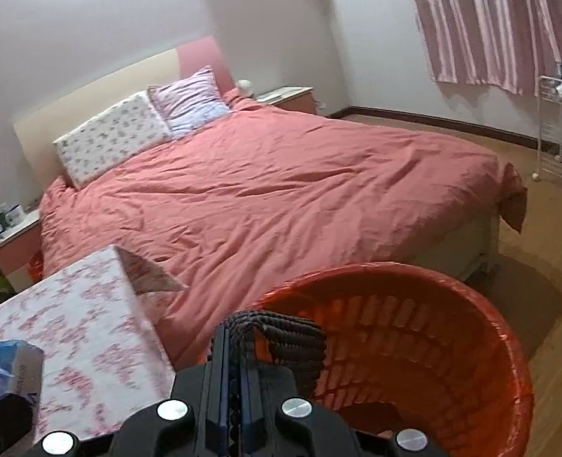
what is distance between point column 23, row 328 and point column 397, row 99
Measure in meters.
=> 2.94
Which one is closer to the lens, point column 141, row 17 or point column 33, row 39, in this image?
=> point column 33, row 39
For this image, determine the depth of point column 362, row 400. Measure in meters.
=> 0.44
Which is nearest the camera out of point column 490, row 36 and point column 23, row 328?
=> point column 23, row 328
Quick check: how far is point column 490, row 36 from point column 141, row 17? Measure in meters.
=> 2.24
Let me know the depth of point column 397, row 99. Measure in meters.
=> 2.76
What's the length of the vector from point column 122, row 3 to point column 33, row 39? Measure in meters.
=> 0.64
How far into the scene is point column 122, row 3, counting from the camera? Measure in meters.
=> 1.99
